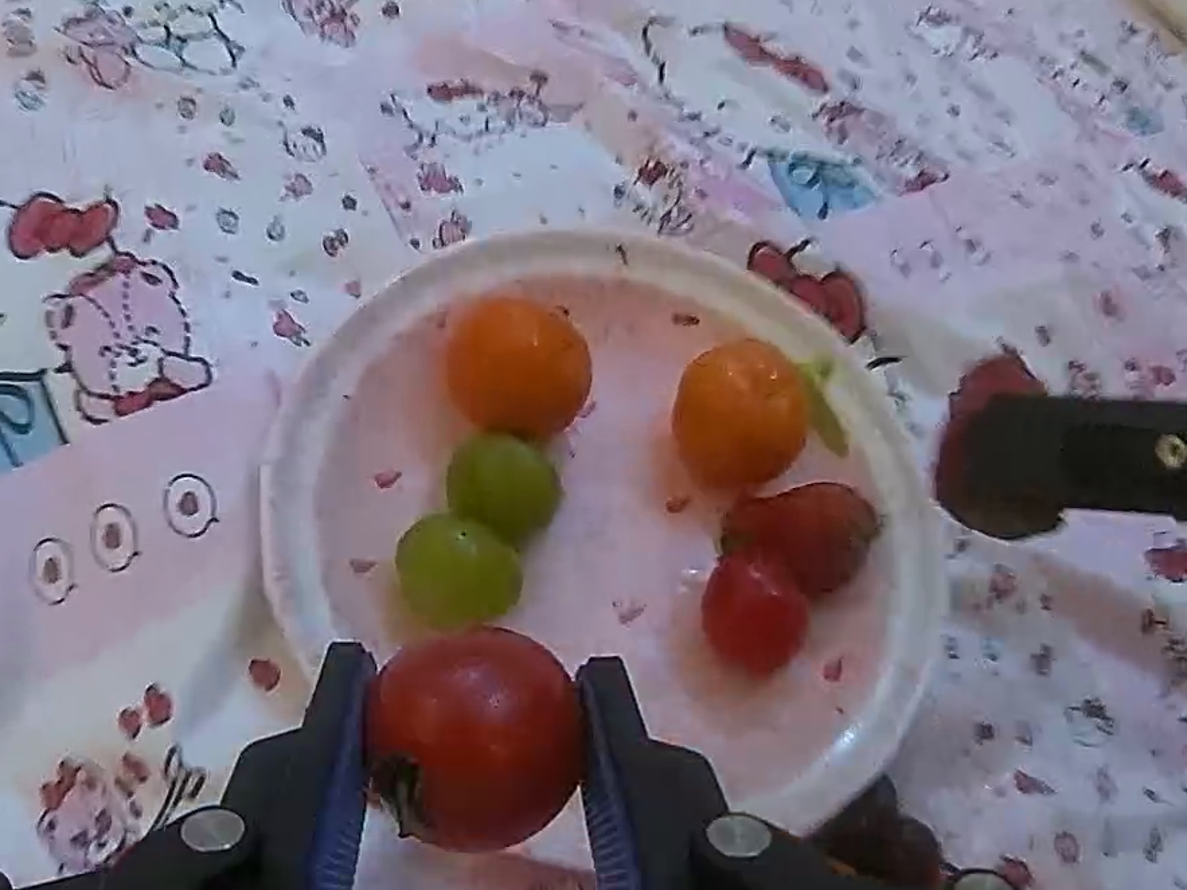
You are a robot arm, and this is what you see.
Which way would you flick the cherry tomato near 753,602, left or right from the camera's view, to widen its gap to the freed tomato near 469,730?
Right.
With only the camera's flash lighting them and equally reflective surfaces, which should I tell someone will look dimmer, the freed tomato near 469,730 or the cherry tomato near 753,602?
The cherry tomato.
Which of the freed tomato near 469,730 or the strawberry near 820,530 does not have the other one to its left, from the camera's view?
The freed tomato.
Suppose a radar at the camera lens pinged once. Would the echo off the strawberry near 820,530 arrive before the echo off the freed tomato near 469,730?
No.
